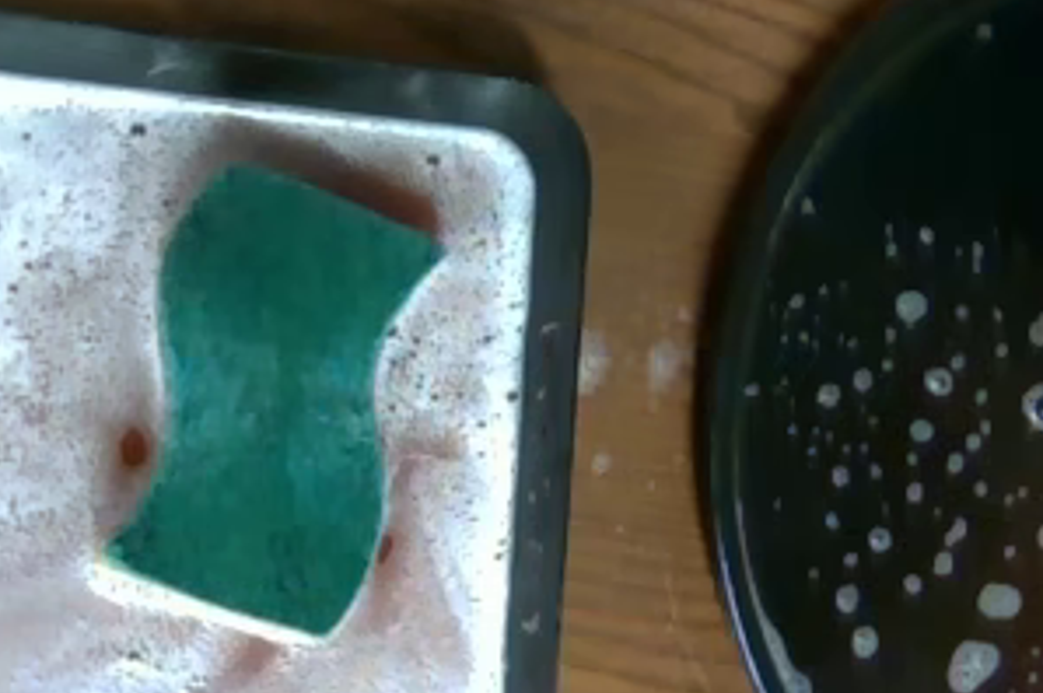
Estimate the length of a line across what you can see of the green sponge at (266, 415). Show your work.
True size ≈ 11.4 cm
Edges: (224, 608), (316, 188)
Size in pixels = √((316 - 224)² + (608 - 188)²) = 430 px
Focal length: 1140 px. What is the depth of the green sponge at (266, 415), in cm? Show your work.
Distance = focal length · true size / size in pixels = 1140 · 11.4 / 430 = 30.2 cm
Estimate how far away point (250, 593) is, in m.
0.30
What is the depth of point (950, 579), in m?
0.38
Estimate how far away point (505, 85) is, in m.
0.32
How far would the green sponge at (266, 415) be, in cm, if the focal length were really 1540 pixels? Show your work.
Distance = focal length · true size / size in pixels = 1540 · 11.4 / 430 = 40.8 cm
